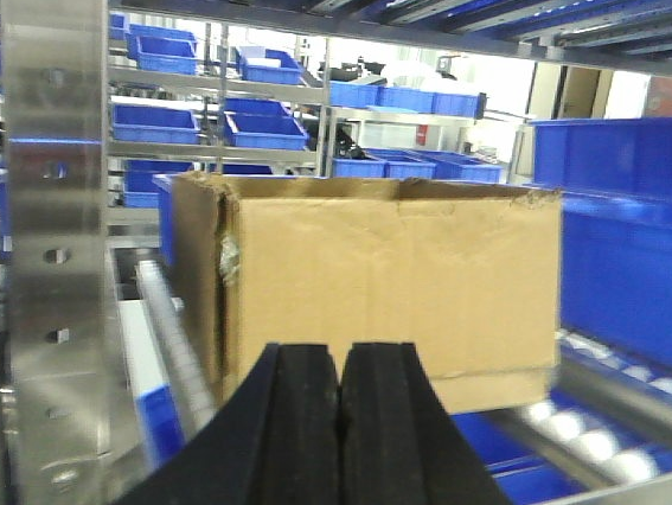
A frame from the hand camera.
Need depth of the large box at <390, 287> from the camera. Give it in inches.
around 19.6 in
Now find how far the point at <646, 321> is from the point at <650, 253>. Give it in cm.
around 8.2 cm
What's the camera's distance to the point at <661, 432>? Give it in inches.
around 21.1 in
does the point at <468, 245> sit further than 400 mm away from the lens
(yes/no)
yes
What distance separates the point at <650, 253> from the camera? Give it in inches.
around 27.7 in
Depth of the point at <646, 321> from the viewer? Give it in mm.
around 713 mm
